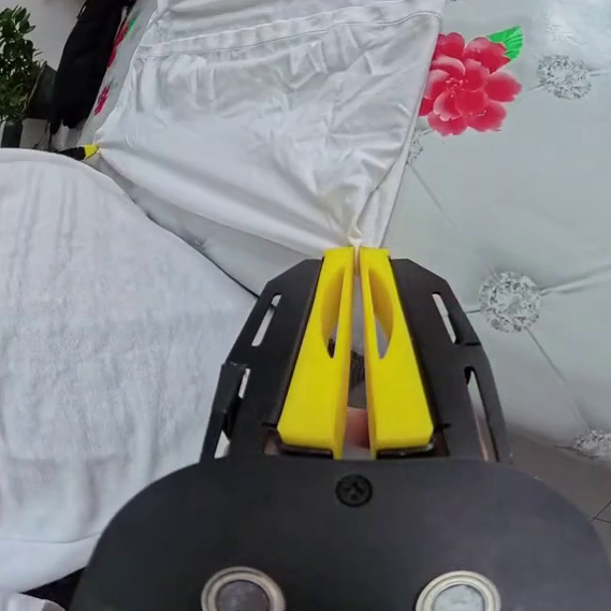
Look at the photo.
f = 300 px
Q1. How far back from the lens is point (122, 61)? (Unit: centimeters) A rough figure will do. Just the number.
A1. 47

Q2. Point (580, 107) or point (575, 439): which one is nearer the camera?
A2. point (580, 107)

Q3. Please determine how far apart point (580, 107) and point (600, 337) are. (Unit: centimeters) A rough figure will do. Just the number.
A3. 14

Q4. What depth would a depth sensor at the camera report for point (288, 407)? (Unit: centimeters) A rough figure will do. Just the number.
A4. 7

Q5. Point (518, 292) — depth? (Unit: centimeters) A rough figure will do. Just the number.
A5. 14

